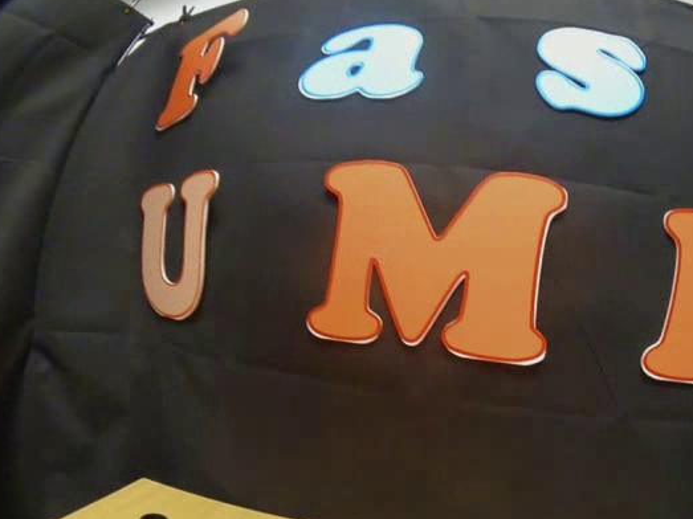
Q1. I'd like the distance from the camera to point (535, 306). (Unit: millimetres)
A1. 556 mm

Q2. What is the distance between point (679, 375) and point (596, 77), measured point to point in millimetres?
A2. 587 mm

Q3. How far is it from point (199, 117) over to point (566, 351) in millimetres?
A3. 816 mm

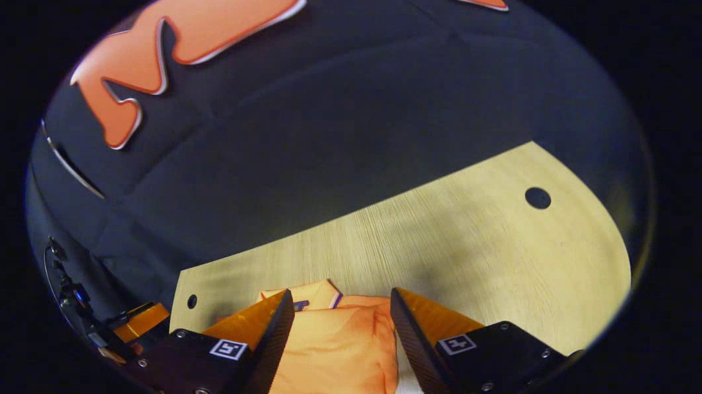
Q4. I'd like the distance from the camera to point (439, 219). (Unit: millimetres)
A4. 327 mm

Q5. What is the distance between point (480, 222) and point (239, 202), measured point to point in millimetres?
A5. 401 mm

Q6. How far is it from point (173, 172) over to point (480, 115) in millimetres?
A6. 500 mm

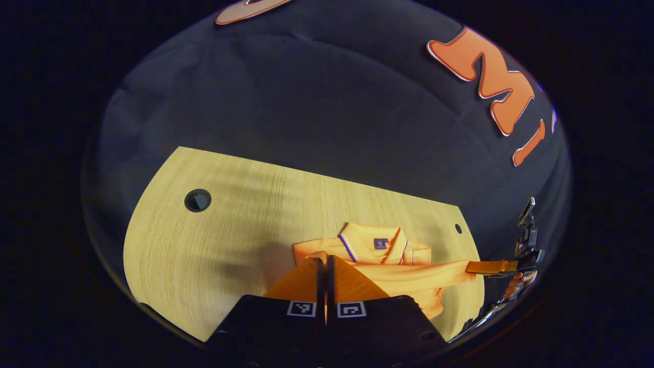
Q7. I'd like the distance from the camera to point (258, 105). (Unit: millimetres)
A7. 237 mm

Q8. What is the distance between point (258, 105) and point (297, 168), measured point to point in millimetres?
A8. 197 mm

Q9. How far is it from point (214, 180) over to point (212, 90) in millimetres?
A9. 208 mm

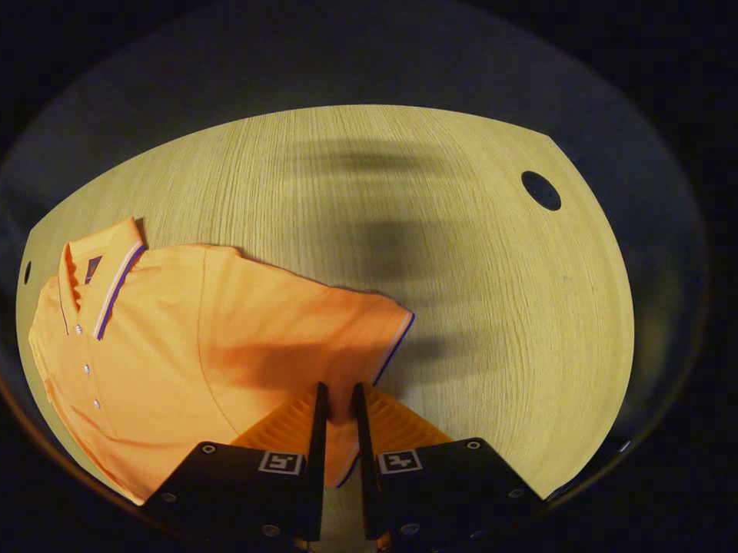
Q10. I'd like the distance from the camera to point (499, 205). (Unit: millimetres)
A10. 181 mm

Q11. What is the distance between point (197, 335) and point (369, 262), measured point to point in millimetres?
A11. 127 mm

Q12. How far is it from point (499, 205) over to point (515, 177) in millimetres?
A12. 59 mm

